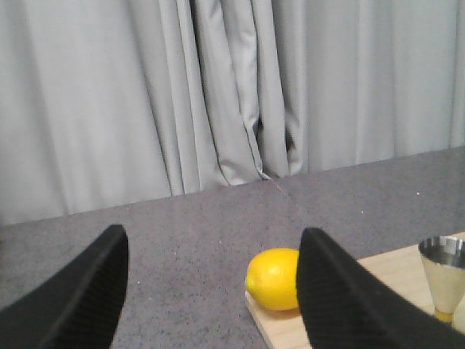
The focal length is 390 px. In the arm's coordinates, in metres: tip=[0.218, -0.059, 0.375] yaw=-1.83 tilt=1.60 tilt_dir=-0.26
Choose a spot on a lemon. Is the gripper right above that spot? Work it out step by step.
Lemon: pixel (275, 279)
Where the gripper would land: below the image
Gap right in the image ≈ 0.047 m
Gap up in the image ≈ 0.240 m
Image right, in the arm's axes = (cos(yaw), sin(yaw)) = (cos(-1.83), sin(-1.83)) = (-0.256, -0.967)
Image up, in the arm's axes = (-sin(yaw), cos(yaw)) = (0.967, -0.256)
Move = gap right * image right + gap up * image up = 0.047 * (-0.256, -0.967) + 0.240 * (0.967, -0.256) = (0.220, -0.107) m
New position = tip + move = (0.218, -0.059) + (0.220, -0.107) = (0.438, -0.166) m
Distance to move = sqrt(0.220^2 + (-0.107)^2) = 0.245 m
Lined up (within 0.02 m)? 0.245 >= 0.02, so no
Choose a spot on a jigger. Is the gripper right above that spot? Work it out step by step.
Jigger: pixel (446, 274)
Where the gripper would land: below the image
Gap right in the image ≈ 0.173 m
Gap up in the image ≈ 0.164 m
Image right, in the arm's axes = (cos(yaw), sin(yaw)) = (cos(-1.83), sin(-1.83)) = (-0.256, -0.967)
Image up, in the arm's axes = (-sin(yaw), cos(yaw)) = (0.967, -0.256)
Move = gap right * image right + gap up * image up = 0.173 * (-0.256, -0.967) + 0.164 * (0.967, -0.256) = (0.114, -0.209) m
New position = tip + move = (0.218, -0.059) + (0.114, -0.209) = (0.332, -0.268) m
Distance to move = sqrt(0.114^2 + (-0.209)^2) = 0.238 m
Lined up (within 0.02 m)? 0.238 >= 0.02, so no
